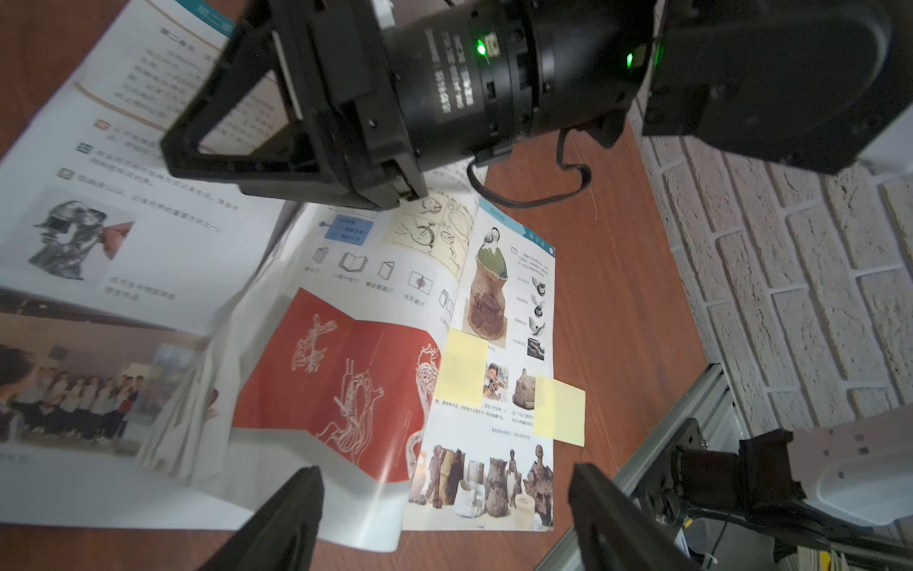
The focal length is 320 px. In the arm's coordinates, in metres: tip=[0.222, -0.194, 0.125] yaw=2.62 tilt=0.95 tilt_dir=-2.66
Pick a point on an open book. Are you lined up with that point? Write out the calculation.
Open book: pixel (344, 385)
Where the gripper would land if lowered straight down: (376, 445)
Gap right in the picture: about -0.011 m
Gap up in the picture: about 0.024 m
Picture right, in the arm's axes = (cos(yaw), sin(yaw)) = (cos(2.62), sin(2.62)) = (-0.867, 0.498)
Picture up, in the arm's axes = (-sin(yaw), cos(yaw)) = (-0.498, -0.867)
Move = gap right * picture right + gap up * picture up = -0.011 * (-0.867, 0.498) + 0.024 * (-0.498, -0.867) = (-0.002, -0.026) m
New position = tip + move = (0.222, -0.194) + (-0.002, -0.026) = (0.220, -0.220) m
Length of the move = sqrt((-0.002)^2 + (-0.026)^2) = 0.026 m
Lined up (within 0.02 m)? 0.026 >= 0.02, so no
